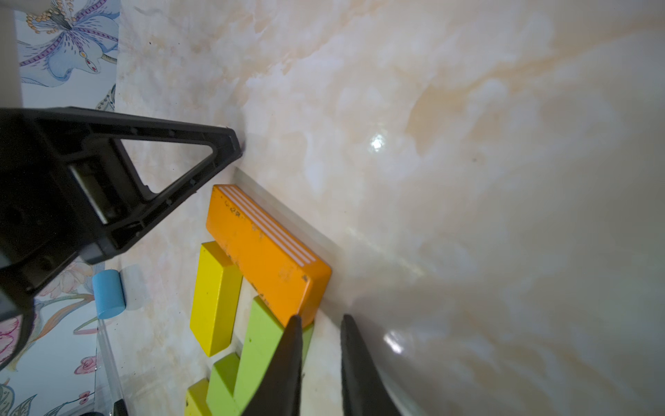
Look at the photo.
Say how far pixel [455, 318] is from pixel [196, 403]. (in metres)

0.182 metres.

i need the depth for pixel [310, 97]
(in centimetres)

11.0 centimetres.

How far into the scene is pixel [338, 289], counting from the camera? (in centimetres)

10.0 centimetres.

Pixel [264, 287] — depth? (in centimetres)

10.3 centimetres.

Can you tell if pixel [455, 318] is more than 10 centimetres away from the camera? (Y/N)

N.

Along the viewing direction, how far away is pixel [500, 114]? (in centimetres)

6.6 centimetres.

